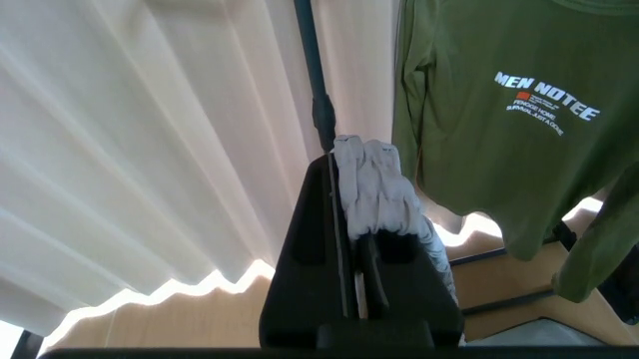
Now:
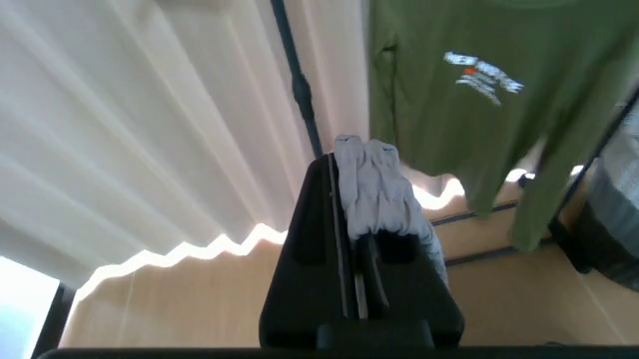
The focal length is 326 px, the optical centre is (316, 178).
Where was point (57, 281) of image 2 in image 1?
[21, 329]
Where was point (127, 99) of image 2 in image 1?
[110, 122]
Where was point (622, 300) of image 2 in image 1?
out of view
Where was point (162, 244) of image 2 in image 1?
[147, 283]
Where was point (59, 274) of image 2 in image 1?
[25, 321]
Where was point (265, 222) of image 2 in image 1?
[263, 259]
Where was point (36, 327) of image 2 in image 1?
out of view
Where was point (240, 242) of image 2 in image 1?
[235, 279]
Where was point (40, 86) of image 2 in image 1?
[4, 106]
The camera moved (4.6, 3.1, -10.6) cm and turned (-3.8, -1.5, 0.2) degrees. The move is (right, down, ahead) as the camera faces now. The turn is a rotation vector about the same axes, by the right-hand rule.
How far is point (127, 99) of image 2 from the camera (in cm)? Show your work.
Match in image 1: (110, 122)
Lens distortion: small
Corrected for the turn = (110, 122) rotated by (3.8, 1.5, -0.2) degrees = (119, 101)
Disparity in x = 119 - 127 = -8 px, too small to triangulate
Depth ≈ 72.7 cm
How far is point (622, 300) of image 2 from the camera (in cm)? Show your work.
Match in image 1: out of view, so can't triangulate
Depth ≈ 99.3 cm
